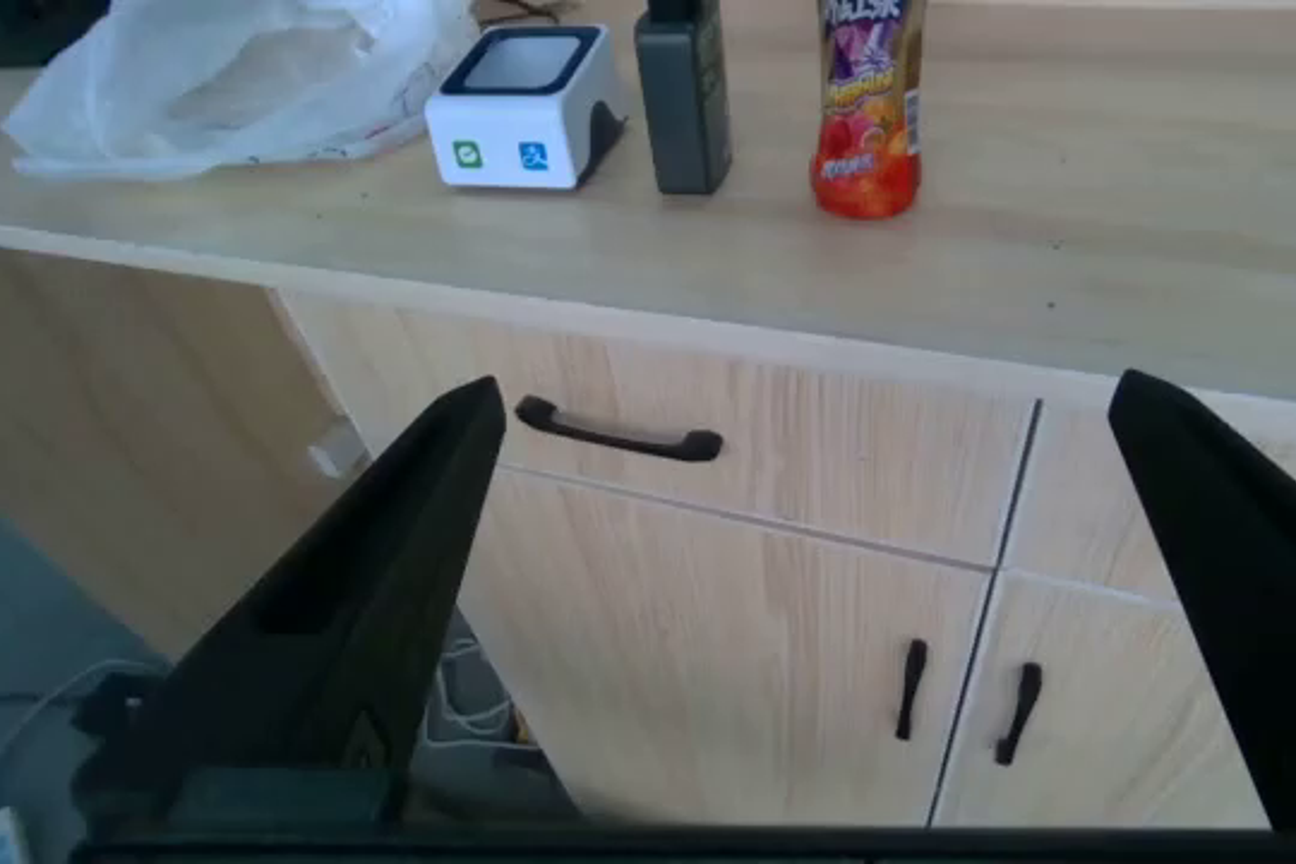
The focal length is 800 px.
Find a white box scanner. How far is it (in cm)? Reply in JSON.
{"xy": [526, 111], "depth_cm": 47.4}
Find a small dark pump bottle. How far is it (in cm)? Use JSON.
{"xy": [680, 58], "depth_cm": 42.3}
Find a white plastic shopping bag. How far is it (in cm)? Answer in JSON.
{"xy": [200, 85], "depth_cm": 66.5}
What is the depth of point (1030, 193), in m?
0.464
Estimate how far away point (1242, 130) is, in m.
0.499
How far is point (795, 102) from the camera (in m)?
0.577
